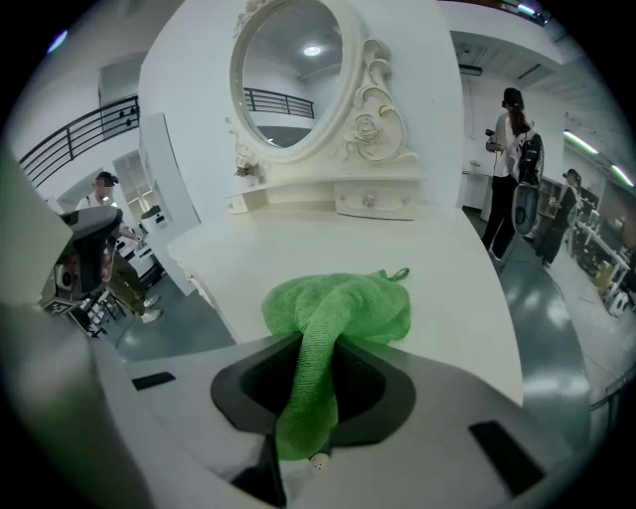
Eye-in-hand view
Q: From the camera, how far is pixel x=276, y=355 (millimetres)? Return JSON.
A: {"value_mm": 70}
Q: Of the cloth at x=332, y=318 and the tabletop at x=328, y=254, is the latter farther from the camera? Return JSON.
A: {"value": true}
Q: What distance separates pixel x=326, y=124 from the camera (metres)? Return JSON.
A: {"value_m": 0.309}
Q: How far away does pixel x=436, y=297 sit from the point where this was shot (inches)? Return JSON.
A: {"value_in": 5.1}
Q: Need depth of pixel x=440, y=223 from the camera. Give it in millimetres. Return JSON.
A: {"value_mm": 244}
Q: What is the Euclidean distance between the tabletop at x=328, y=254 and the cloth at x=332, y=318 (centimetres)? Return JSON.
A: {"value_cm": 13.1}
